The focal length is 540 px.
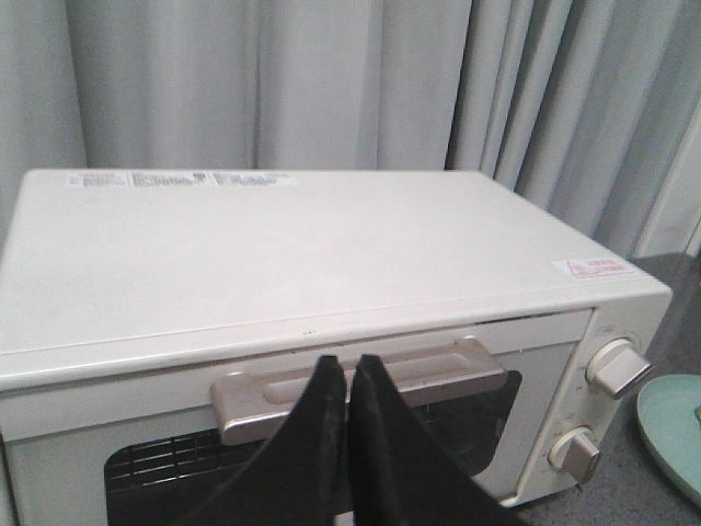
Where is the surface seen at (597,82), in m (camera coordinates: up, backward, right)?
(0.191, -0.665, 0.302)

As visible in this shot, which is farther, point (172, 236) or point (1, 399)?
point (172, 236)

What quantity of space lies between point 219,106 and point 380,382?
402 millimetres

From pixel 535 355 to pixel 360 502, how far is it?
0.816 feet

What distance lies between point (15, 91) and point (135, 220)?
0.199 m

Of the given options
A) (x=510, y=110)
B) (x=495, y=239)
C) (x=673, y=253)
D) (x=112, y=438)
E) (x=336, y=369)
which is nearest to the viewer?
(x=336, y=369)

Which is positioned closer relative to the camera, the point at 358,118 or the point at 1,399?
the point at 1,399

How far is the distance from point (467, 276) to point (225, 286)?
5.41 inches

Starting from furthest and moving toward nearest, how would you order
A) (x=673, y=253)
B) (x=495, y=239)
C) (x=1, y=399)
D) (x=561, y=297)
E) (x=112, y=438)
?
1. (x=673, y=253)
2. (x=495, y=239)
3. (x=561, y=297)
4. (x=112, y=438)
5. (x=1, y=399)

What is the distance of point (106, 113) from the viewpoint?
454 mm

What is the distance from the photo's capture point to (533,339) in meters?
0.300

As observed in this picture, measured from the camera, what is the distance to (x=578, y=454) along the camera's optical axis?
0.352 metres

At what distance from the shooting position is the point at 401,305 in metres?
0.273

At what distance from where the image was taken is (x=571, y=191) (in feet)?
2.429

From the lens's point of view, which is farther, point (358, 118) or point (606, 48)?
point (606, 48)

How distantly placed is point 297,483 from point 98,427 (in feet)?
0.616

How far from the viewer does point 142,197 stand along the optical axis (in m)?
0.344

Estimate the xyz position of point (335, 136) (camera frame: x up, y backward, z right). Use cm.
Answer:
(9.3, -48.8, -1.4)

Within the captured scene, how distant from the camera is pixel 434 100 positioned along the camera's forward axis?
0.548 meters

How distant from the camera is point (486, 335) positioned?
0.927 ft

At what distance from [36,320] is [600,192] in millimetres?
704

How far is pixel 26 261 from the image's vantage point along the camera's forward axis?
0.850ft

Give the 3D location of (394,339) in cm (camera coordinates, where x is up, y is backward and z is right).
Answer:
(-4.8, -25.8, 2.1)
